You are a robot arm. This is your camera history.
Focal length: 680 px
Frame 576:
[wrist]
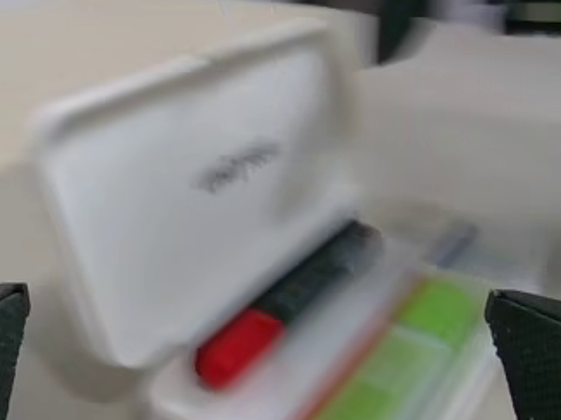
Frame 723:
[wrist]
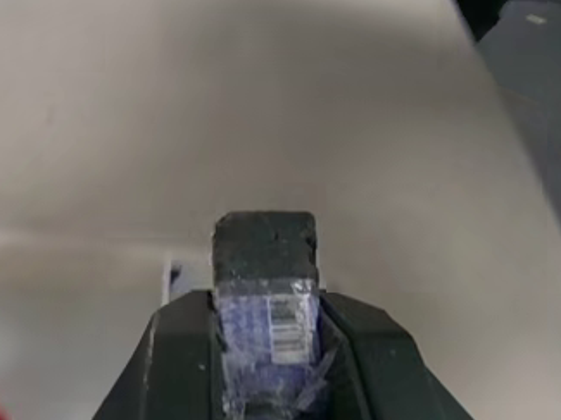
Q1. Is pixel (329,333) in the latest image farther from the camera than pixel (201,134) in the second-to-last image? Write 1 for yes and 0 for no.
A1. 0

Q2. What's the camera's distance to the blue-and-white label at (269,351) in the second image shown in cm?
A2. 8.1 cm

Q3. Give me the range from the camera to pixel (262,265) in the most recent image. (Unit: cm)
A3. 9.0 cm

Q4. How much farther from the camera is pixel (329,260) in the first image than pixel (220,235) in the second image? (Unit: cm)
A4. 18.1 cm

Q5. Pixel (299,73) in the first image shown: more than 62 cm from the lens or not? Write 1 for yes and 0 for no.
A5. 0

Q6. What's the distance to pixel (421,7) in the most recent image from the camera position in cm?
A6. 27.3 cm

